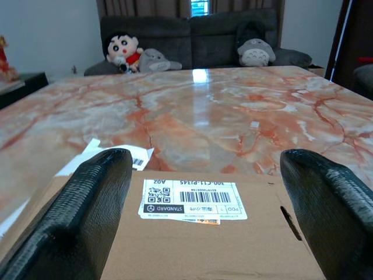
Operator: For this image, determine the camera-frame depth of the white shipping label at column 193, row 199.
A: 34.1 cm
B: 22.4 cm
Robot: B
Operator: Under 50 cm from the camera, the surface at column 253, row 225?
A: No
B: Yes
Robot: B
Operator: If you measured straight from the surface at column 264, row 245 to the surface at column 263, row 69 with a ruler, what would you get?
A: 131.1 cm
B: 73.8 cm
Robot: B
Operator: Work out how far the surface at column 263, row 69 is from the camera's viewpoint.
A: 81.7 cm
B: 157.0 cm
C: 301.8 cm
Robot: A
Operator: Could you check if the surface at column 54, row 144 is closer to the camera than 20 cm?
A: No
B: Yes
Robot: A
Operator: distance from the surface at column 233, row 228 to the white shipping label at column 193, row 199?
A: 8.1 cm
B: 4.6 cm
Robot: B
